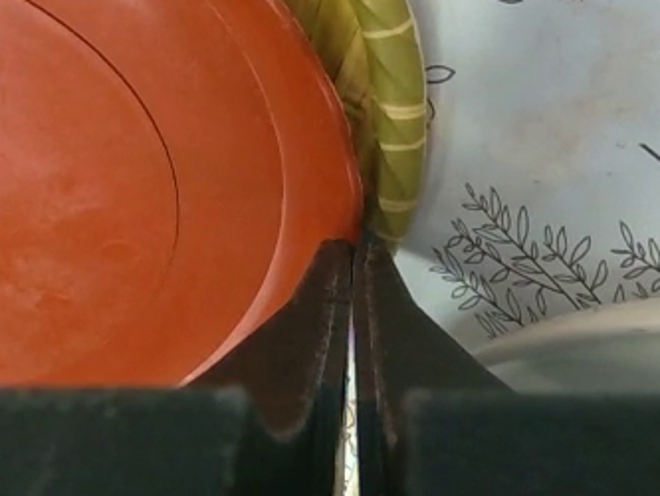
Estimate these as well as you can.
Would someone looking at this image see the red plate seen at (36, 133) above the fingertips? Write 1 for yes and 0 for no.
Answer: 1.
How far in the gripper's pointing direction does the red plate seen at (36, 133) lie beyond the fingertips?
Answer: 0.9 cm.
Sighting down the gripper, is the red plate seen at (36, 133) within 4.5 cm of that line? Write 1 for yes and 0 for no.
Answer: 0
